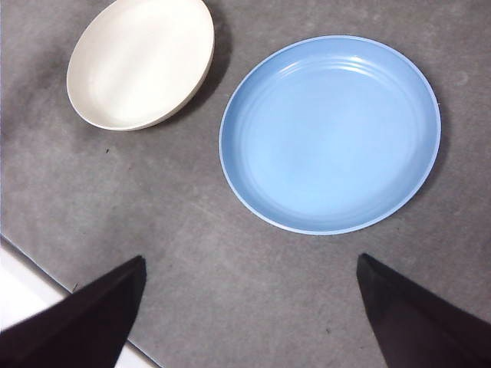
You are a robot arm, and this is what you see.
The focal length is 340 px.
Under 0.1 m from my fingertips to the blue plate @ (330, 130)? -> No.
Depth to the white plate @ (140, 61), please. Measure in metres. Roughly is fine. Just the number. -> 0.44
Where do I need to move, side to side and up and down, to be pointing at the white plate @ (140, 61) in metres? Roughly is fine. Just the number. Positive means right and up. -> -0.14, 0.06
